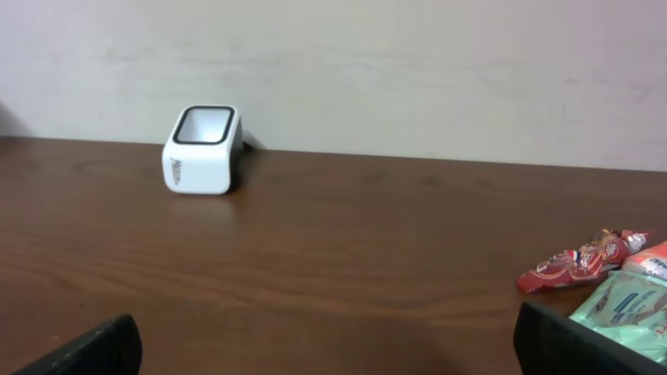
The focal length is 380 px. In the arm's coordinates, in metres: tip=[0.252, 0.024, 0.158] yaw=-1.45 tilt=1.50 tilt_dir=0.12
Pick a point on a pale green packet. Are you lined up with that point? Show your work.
Pale green packet: at (634, 310)
Going straight down, the gripper lands: below the picture
Error right in the picture ~ 0.240 m
Error up in the picture ~ 0.144 m
Picture right, in the arm's axes = (cos(yaw), sin(yaw)) = (cos(-1.45), sin(-1.45)) = (0.121, -0.993)
Picture up, in the arm's axes = (-sin(yaw), cos(yaw)) = (0.993, 0.121)
Move = error right * picture right + error up * picture up = 0.240 * (0.121, -0.993) + 0.144 * (0.993, 0.121) = (0.172, -0.221) m
Goal = tip + move = (0.252, 0.024) + (0.172, -0.221) = (0.424, -0.197) m
Distance to move = sqrt(0.172**2 + (-0.221)**2) = 0.280 m
Lined up (within 0.02 m)? 0.280 >= 0.02, so no
